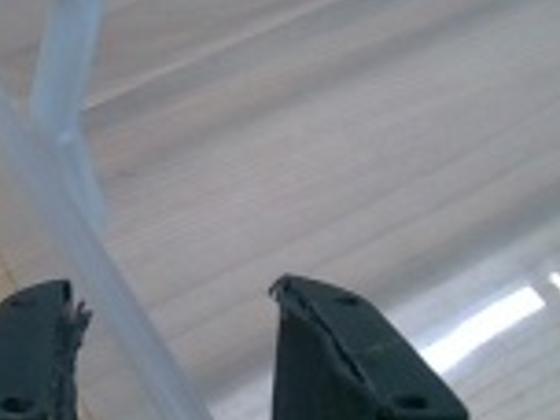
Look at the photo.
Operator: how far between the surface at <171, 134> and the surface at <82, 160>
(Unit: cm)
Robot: 3.0 centimeters
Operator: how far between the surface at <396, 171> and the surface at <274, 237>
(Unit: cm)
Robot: 4.4 centimeters
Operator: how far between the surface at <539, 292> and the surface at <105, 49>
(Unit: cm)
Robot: 15.0 centimeters
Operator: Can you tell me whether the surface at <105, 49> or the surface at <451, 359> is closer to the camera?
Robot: The surface at <451, 359> is the nearer one.
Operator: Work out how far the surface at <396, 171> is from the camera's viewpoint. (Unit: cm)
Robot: 25.2 centimeters from the camera.
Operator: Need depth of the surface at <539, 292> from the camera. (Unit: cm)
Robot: 23.4 centimeters, roughly.
